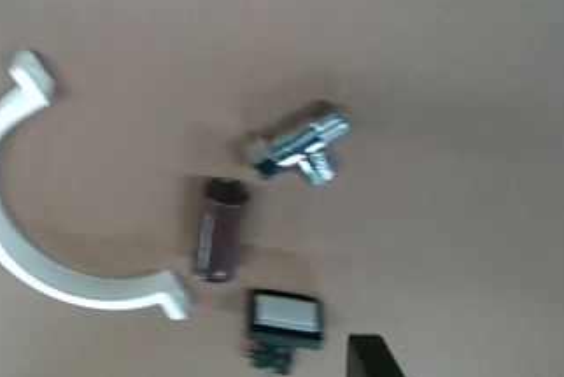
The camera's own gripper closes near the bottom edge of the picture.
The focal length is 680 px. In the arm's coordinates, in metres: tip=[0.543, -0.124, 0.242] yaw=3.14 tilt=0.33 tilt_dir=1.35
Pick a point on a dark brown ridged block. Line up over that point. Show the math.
Dark brown ridged block: at (219, 227)
Where the gripper would land: (201, 51)
Error right in the image ≈ 0.011 m
Error up in the image ≈ -0.104 m
Image right, in the arm's axes = (cos(yaw), sin(yaw)) = (cos(3.14), sin(3.14)) = (-1.000, 0.002)
Image up, in the arm's axes = (-sin(yaw), cos(yaw)) = (-0.002, -1.000)
Move = error right * image right + error up * image up = 0.011 * (-1.000, 0.002) + (-0.104) * (-0.002, -1.000) = (-0.011, 0.104) m
New position = tip + move = (0.543, -0.124) + (-0.011, 0.104) = (0.532, -0.020) m
Length of the move = sqrt((-0.011)^2 + 0.104^2) = 0.105 m
Lined up before the move (within 0.02 m)? 0.105 >= 0.02, so no
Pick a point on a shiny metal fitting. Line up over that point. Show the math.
Shiny metal fitting: at (302, 144)
Where the gripper would land: (201, 51)
Error right in the image ≈ 0.059 m
Error up in the image ≈ -0.051 m
Image right, in the arm's axes = (cos(yaw), sin(yaw)) = (cos(3.14), sin(3.14)) = (-1.000, 0.002)
Image up, in the arm's axes = (-sin(yaw), cos(yaw)) = (-0.002, -1.000)
Move = error right * image right + error up * image up = 0.059 * (-1.000, 0.002) + (-0.051) * (-0.002, -1.000) = (-0.059, 0.051) m
New position = tip + move = (0.543, -0.124) + (-0.059, 0.051) = (0.484, -0.073) m
Length of the move = sqrt((-0.059)^2 + 0.051^2) = 0.078 m
Lined up before the move (within 0.02 m)? 0.078 >= 0.02, so no
